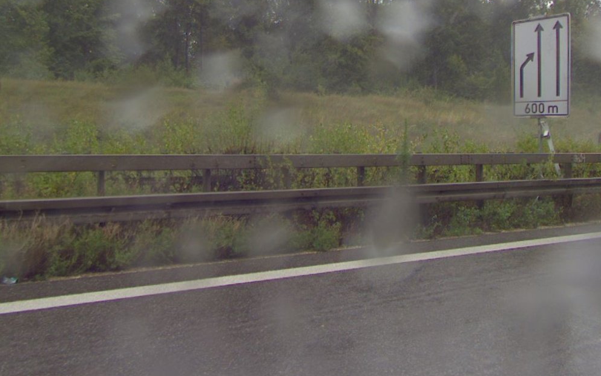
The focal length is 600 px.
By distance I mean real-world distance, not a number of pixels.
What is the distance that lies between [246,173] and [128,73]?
4317 centimetres

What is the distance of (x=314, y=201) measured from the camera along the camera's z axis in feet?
27.3

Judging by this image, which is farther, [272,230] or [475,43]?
[475,43]

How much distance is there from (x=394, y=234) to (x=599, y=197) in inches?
236

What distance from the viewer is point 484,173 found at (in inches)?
470

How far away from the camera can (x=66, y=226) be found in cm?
657

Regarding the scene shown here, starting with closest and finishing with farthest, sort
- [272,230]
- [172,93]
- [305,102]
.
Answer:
[272,230]
[172,93]
[305,102]

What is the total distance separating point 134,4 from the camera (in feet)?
192

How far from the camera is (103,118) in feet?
107

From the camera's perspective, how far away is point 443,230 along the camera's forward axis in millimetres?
9501

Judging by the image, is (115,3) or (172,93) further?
(115,3)

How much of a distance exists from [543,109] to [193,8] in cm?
5350

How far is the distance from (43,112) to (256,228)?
2737 centimetres

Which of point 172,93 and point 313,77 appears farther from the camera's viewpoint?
point 313,77

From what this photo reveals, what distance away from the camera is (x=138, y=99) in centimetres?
3612

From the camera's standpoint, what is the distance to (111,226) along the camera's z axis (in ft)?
22.1

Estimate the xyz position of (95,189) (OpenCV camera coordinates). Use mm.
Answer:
(-2423, 20, 6878)

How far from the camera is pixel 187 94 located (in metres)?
39.7

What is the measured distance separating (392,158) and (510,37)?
5653 millimetres

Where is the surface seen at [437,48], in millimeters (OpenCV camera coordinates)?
(3044, -3008, 13411)

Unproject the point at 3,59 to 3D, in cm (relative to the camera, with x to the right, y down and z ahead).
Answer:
(-2199, -905, 4163)

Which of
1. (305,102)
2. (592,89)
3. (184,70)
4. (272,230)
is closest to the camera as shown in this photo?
(272,230)

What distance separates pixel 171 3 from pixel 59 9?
1579 centimetres
